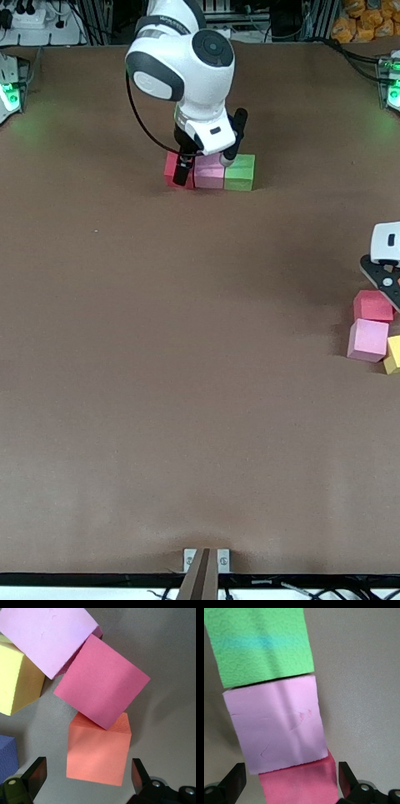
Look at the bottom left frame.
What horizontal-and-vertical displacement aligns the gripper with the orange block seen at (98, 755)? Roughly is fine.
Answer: Translate 9 mm to the right and 16 mm up.
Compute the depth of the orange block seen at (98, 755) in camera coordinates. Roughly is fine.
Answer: It's 156 mm away.
